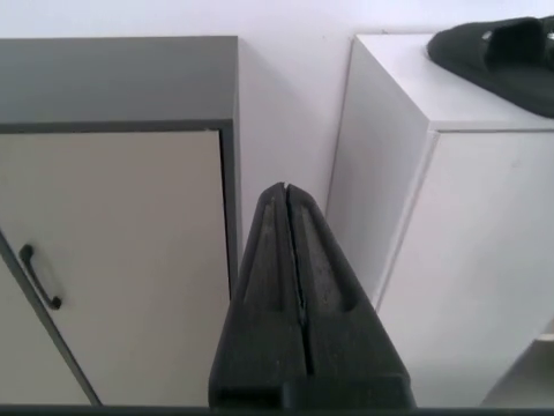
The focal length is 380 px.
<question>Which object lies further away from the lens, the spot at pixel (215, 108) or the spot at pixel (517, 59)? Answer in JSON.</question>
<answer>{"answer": "spot at pixel (517, 59)"}</answer>
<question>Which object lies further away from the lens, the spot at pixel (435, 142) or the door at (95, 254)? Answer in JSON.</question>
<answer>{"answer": "door at (95, 254)"}</answer>
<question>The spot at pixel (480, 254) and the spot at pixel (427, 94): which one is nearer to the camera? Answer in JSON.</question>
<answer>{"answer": "spot at pixel (427, 94)"}</answer>
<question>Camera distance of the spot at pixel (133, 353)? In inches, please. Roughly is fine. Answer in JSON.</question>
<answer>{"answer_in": 20}</answer>
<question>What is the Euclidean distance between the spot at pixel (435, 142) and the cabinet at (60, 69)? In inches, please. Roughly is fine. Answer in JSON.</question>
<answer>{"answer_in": 15}</answer>
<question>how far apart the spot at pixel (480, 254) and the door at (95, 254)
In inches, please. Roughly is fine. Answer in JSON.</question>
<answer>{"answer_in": 16}</answer>
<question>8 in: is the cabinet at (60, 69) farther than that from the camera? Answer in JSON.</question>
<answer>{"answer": true}</answer>
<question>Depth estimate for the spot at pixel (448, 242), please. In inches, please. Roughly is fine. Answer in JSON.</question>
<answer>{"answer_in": 16}</answer>
